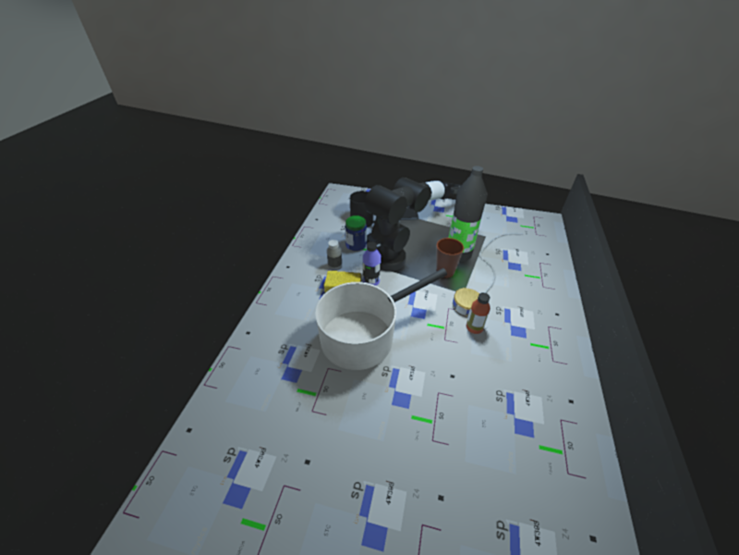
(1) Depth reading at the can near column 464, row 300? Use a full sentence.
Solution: The photo places the can near column 464, row 300 at a depth of 105.5 centimetres.
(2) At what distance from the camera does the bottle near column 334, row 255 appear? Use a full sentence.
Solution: The bottle near column 334, row 255 has a depth from the camera of 114.8 centimetres.
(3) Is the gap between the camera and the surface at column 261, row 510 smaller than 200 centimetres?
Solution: yes
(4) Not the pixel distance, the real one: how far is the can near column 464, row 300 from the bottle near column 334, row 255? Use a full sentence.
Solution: The bottle near column 334, row 255 lies at a distance from the can near column 464, row 300 of about 41.1 centimetres.
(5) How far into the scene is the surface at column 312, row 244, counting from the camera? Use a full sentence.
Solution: The depth of the surface at column 312, row 244 is 129.0 centimetres.
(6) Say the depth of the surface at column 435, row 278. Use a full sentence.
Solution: The camera is separated from the surface at column 435, row 278 by 97.6 centimetres.
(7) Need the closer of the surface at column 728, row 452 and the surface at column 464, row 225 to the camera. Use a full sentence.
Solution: Of the surface at column 728, row 452 and the surface at column 464, row 225, the shallower in depth is the surface at column 464, row 225.
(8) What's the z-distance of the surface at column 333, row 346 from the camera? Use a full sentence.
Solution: Along the camera's viewing axis, the surface at column 333, row 346 is 88.1 centimetres out.
